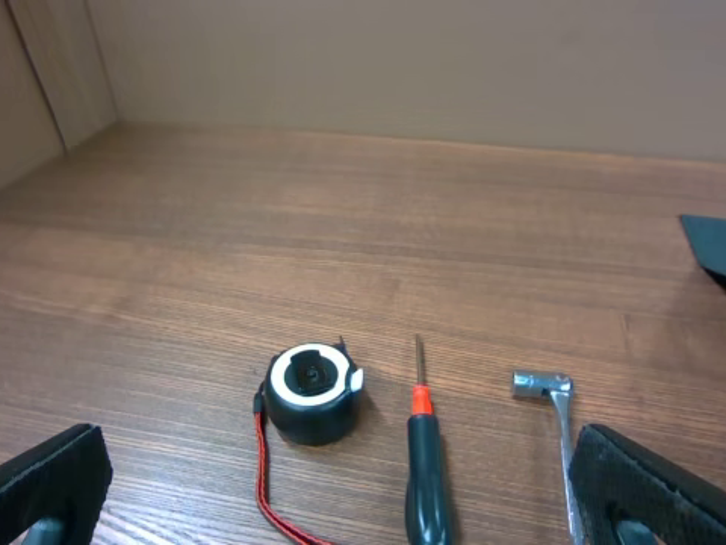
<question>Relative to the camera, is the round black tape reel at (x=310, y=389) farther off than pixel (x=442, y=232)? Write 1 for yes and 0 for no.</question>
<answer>0</answer>
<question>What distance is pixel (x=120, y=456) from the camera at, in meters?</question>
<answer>Approximately 0.270 meters.</answer>
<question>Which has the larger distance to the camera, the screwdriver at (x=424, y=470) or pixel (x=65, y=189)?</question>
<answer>Pixel (x=65, y=189) sits farther back.</answer>
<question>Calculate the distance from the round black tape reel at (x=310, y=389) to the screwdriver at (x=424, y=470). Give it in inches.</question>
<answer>About 2.8 inches, straight-line.</answer>
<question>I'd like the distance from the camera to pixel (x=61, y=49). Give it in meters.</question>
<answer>Roughly 0.602 meters from the viewpoint.</answer>
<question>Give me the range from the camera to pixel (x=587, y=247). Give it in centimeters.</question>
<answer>Around 42.3 centimeters.</answer>
